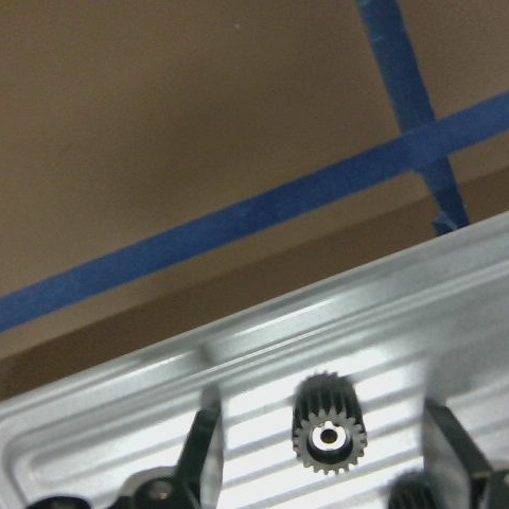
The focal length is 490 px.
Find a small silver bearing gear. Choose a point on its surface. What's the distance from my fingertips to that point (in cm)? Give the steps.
Where the fingertips would meet: pixel (322, 435), depth: about 16.0 cm
Small silver bearing gear: pixel (329, 429), depth: about 14.3 cm
Forward = object depth - fingertip depth = 14.3 - 16.0 = -1.7 cm
Right of the fingertips: about 0.1 cm
Down from the fingertips: about -0.8 cm
Total distance = sqrt(forward^2 + right^2 + down^2) = sqrt((-1.7)^2 + 0.1^2 + (-0.8)^2) = 1.9 cm
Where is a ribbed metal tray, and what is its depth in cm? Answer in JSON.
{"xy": [493, 318], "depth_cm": 14.2}
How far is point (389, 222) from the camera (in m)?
0.139
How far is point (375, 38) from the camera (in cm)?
13.1
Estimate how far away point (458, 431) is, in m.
0.135
